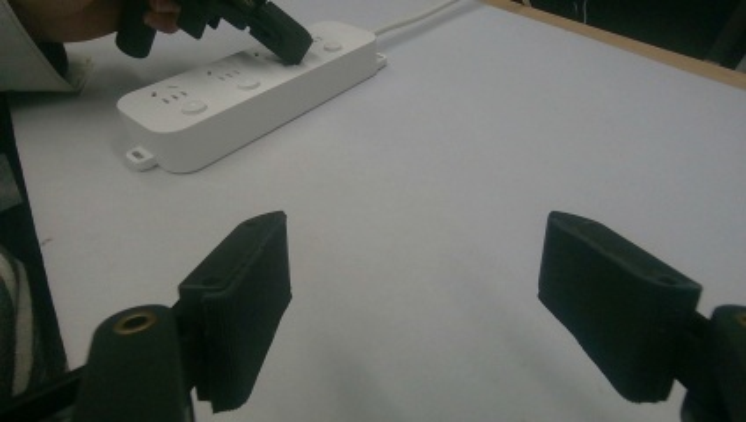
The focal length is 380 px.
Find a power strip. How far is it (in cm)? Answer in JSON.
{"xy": [201, 113], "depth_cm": 23.4}
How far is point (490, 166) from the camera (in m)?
0.251
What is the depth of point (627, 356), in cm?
7.5
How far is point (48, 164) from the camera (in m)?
0.243
